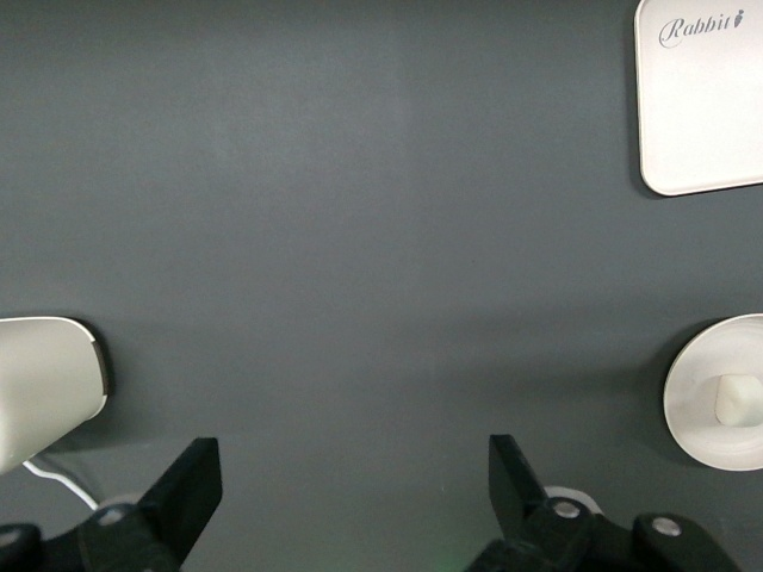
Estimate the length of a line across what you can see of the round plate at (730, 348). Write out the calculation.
Physical size ≈ 17.8 cm
Edge pixels: (713, 325), (713, 466)
Apparent size = 466 − 325 = 141 px
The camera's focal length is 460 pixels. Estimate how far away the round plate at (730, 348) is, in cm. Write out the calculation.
Depth = focal length × physical size ÷ apparent size = 460 × 17.8 ÷ 141 = 58.1 cm
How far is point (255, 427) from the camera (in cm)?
59.2
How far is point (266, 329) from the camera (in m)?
0.567
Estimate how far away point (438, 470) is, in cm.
59.7
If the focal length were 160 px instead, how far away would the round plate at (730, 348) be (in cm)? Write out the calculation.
Depth = focal length × physical size ÷ apparent size = 160 × 17.8 ÷ 141 = 20.2 cm
